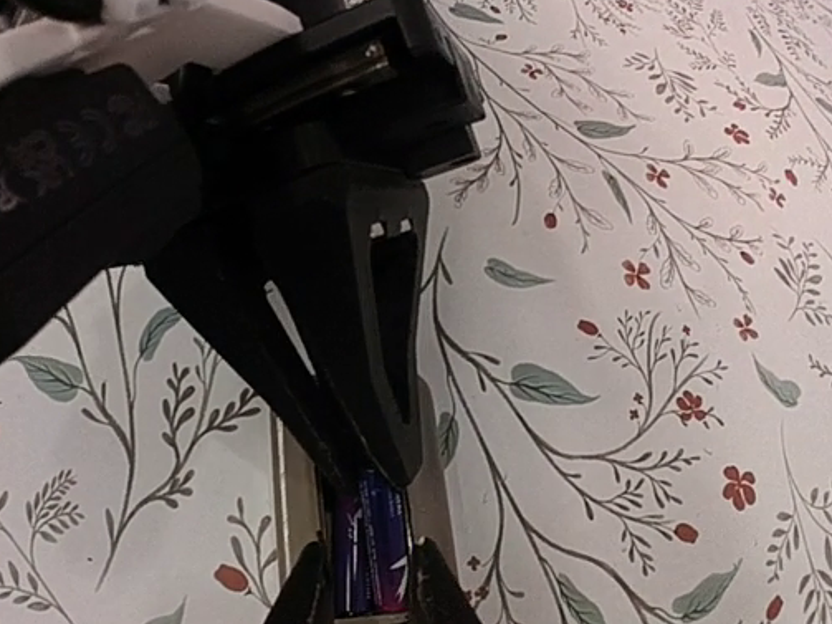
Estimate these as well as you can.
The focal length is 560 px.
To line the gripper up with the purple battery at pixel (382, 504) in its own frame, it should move 0.2 in right and 0.9 in down.
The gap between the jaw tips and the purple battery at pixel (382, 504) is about 1.6 in.
